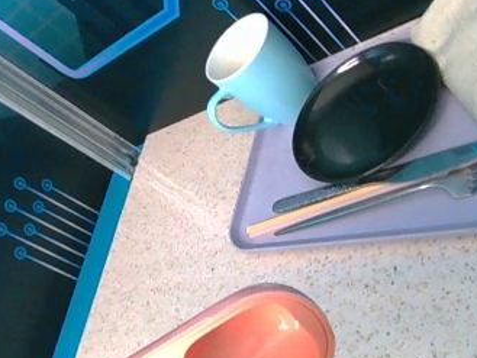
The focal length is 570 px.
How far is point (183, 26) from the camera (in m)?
0.657
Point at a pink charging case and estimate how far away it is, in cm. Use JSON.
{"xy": [263, 341], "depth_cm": 10.6}
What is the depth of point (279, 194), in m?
0.576
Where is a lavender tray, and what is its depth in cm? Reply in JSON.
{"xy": [429, 213], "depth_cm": 43.7}
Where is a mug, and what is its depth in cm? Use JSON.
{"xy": [255, 68], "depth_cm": 54.9}
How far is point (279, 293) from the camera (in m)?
0.101
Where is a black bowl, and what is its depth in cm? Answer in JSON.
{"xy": [366, 113], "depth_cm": 52.9}
